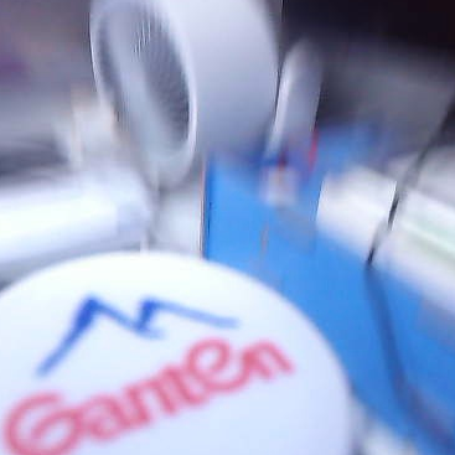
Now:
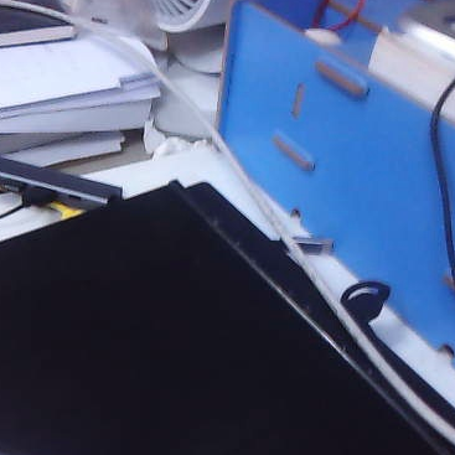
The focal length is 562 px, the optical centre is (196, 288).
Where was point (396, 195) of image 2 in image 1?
[351, 321]
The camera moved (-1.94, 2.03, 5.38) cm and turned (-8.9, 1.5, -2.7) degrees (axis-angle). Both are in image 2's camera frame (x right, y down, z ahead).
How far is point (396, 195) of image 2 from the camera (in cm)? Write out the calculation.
In image 1: (351, 321)
Lens distortion: small
With the camera's turn undone = (351, 321) rotated by (8.9, -1.5, 2.7) degrees = (336, 241)
Parallax in x = 336 - 396 = -60 px
Pixels from centre = 336 - 196 = 140 px
Depth = (focal length · move right - pixels from centre · move ahead) / parallax = (562 · (-1.94) - 140 · 5.38) / (-60) = (-1090.28 - 753.2) / (-60) = -1843.48 / (-60) = 30.7 cm
